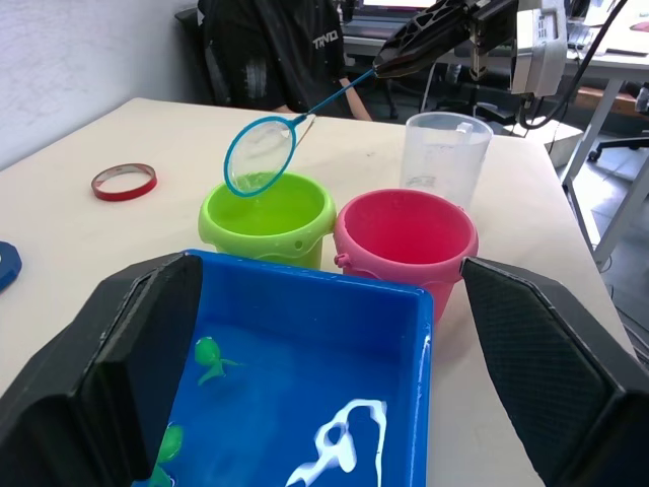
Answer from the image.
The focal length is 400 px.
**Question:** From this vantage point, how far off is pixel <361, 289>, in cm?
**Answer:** 25.2 cm

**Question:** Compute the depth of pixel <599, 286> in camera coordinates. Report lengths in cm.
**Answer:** 35.9 cm

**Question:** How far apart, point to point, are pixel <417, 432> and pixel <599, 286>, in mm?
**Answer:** 281 mm

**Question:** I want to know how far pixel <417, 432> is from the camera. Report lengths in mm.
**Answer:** 179 mm

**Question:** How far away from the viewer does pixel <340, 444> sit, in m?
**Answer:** 0.231 m

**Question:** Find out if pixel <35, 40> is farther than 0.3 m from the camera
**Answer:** Yes

